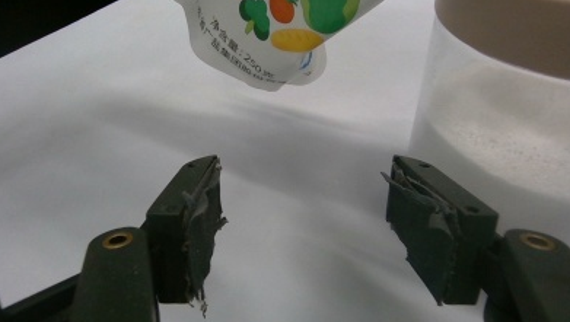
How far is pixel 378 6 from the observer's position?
283 mm

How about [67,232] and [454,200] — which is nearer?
[454,200]

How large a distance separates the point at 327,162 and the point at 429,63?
0.072 m

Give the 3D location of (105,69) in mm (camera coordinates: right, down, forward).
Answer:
(-158, -81, 273)

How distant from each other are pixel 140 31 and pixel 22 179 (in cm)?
19.6

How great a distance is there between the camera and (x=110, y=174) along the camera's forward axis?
0.596ft

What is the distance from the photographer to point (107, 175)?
181 millimetres

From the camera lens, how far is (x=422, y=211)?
0.081m

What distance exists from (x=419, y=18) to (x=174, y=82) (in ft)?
0.663

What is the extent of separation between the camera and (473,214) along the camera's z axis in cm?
6.8

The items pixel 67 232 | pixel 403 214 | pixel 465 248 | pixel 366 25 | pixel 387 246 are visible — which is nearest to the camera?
pixel 465 248

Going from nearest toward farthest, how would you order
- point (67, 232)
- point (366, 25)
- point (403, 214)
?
point (403, 214), point (67, 232), point (366, 25)

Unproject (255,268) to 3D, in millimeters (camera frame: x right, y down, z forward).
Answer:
(-12, 45, 132)

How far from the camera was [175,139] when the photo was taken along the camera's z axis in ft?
0.639

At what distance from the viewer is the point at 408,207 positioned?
0.285 ft

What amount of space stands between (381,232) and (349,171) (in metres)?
0.036

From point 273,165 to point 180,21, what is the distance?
0.235 meters

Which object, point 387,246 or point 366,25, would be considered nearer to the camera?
point 387,246

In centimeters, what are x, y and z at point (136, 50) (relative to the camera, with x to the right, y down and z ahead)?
(-13.9, -10.3, 29.1)

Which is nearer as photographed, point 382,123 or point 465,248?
point 465,248

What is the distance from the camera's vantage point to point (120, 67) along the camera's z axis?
271 mm

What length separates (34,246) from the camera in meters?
0.153

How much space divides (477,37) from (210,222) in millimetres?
84
